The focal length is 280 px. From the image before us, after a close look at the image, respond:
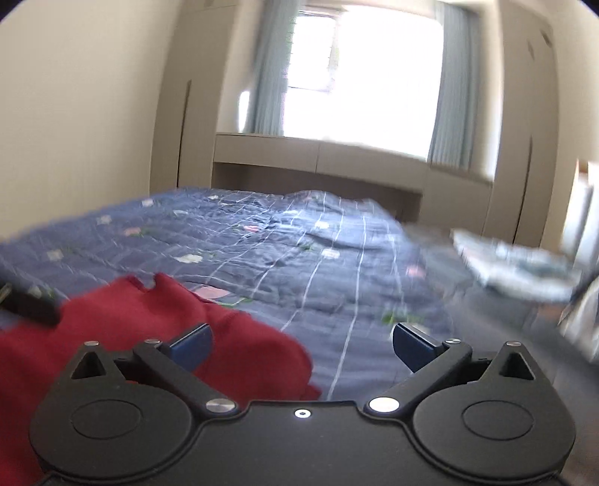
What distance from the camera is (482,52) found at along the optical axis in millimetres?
1437

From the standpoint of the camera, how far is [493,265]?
27.10 inches

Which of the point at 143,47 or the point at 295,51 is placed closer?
the point at 143,47

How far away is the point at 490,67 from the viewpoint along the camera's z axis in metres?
1.356

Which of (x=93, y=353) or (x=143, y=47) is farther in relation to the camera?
(x=143, y=47)

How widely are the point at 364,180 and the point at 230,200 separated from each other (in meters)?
0.906

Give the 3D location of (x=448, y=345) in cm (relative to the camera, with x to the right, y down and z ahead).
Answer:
(5.2, 3.2, 8.8)

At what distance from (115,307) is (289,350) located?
0.558ft

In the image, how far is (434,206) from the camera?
157.4 cm

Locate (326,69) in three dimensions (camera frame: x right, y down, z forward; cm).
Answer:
(19.0, -157.3, 195.3)

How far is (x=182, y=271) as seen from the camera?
397mm

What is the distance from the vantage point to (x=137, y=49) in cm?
121.0

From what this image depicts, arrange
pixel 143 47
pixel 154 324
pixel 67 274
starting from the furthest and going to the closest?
pixel 143 47 > pixel 67 274 > pixel 154 324

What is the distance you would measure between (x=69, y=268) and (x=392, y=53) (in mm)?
2518

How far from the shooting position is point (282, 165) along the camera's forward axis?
1.675m

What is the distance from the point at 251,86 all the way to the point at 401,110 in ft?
3.971

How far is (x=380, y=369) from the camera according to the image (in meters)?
0.238

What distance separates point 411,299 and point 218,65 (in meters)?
1.907

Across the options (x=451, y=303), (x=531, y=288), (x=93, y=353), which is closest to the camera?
(x=93, y=353)

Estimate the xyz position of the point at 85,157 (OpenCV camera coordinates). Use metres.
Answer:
(-1.258, -0.579, 1.170)

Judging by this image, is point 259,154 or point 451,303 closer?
point 451,303

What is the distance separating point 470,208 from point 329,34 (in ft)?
6.099

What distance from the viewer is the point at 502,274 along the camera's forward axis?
0.629 metres
